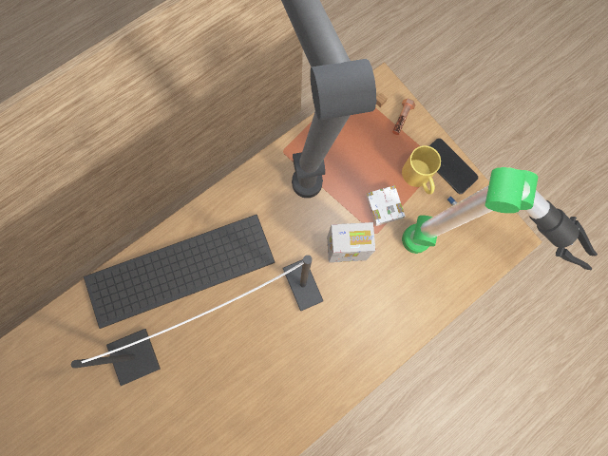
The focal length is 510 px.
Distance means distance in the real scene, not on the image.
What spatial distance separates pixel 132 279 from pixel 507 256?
93.0 centimetres

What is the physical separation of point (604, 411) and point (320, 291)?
1625 mm

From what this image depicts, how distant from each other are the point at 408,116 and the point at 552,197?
1.29 meters

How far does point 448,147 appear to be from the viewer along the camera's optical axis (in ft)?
4.34

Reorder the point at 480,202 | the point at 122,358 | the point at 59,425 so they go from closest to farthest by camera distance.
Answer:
the point at 480,202 → the point at 122,358 → the point at 59,425

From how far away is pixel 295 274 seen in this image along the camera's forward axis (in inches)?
48.86

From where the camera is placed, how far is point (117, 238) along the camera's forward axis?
2184mm

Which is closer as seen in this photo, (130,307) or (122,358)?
(122,358)

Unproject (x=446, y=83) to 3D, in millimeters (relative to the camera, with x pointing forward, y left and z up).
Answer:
(2399, -680, 694)

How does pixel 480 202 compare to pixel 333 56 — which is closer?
pixel 333 56

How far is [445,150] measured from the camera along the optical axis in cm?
132.2

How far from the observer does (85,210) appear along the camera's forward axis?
1.79 m

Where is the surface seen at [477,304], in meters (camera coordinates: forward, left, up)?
(2.181, -0.757, -0.334)

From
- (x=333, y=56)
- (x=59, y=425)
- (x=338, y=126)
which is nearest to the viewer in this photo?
(x=333, y=56)

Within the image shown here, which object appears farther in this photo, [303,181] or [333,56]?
[303,181]

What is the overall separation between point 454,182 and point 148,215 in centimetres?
137.7

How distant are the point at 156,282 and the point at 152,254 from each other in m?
0.07

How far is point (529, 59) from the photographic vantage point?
2.44 m

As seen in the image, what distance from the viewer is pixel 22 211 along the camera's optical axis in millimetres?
1538

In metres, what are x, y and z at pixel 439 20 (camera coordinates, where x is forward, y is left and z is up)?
(2.469, -0.667, 1.022)

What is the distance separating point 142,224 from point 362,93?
1838 millimetres

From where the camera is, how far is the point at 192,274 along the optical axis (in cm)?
123.4

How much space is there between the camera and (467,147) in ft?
7.65
